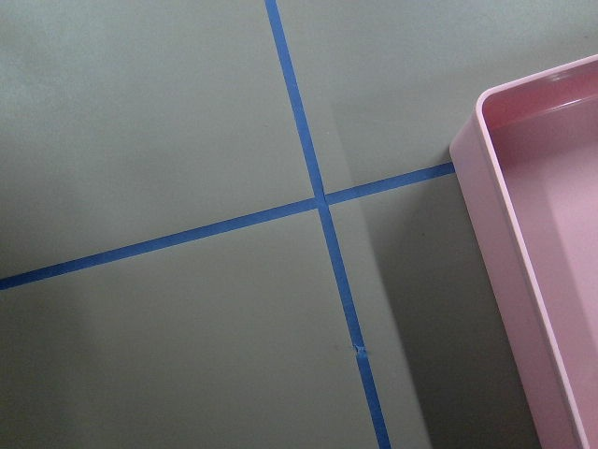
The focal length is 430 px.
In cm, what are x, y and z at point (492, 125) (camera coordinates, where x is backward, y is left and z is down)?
(-37.0, -16.5, -8.6)

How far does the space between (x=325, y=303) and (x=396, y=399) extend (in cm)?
10.2

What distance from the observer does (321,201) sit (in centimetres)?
38.7

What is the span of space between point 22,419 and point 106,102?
0.30 metres

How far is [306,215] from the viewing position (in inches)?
15.24

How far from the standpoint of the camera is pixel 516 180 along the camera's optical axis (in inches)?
14.67

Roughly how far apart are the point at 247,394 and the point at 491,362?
0.21 metres

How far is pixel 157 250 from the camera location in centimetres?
39.4

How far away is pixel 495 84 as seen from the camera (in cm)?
38.1

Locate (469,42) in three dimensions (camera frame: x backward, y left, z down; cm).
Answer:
(-38.5, -15.1, -16.3)

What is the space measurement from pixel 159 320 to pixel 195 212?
102 millimetres

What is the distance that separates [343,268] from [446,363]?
119 millimetres

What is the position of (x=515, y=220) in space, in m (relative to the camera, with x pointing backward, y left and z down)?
(-0.275, -0.136, -0.004)

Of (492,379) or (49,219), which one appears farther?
(49,219)

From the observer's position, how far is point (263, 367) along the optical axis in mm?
384

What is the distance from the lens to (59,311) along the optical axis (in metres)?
0.40

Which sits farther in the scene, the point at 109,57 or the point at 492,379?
the point at 109,57

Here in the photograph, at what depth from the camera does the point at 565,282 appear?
1.199 feet

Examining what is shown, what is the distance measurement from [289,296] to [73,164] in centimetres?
23.4

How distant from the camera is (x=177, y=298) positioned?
15.40 inches
